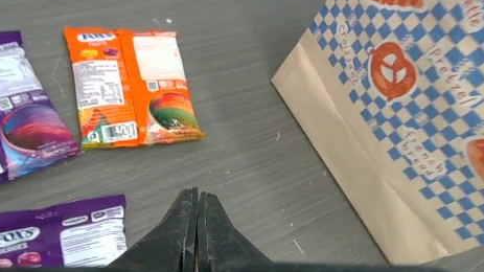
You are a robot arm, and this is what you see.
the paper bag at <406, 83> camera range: 14.4 inches
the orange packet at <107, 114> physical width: 2.2 inches
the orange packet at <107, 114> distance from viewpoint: 17.1 inches
